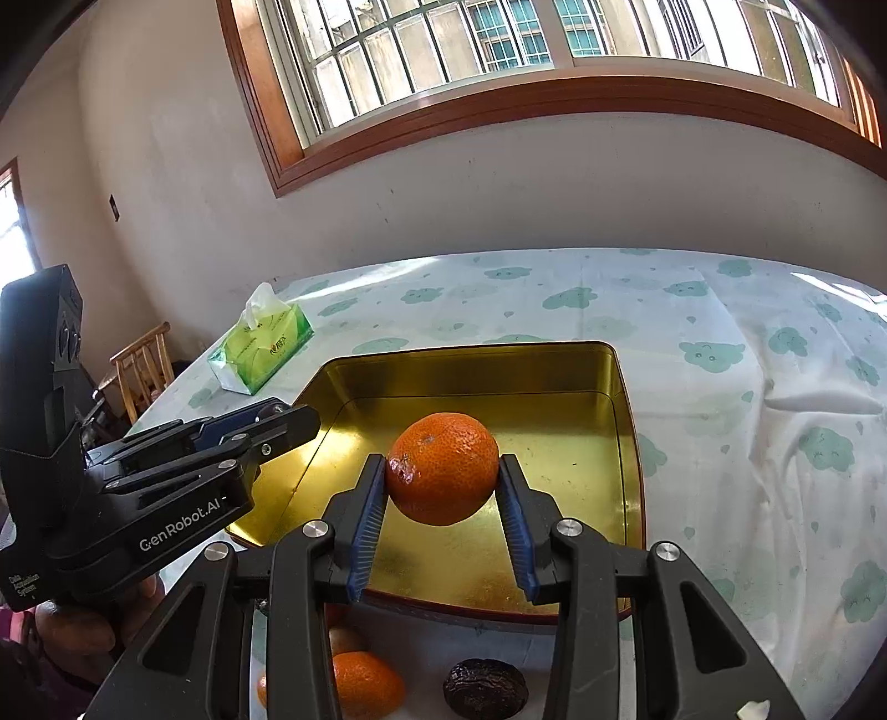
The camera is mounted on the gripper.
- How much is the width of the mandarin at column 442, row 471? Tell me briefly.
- 3.6 centimeters or so.
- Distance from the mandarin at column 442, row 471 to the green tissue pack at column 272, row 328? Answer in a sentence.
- I get 38.3 centimeters.
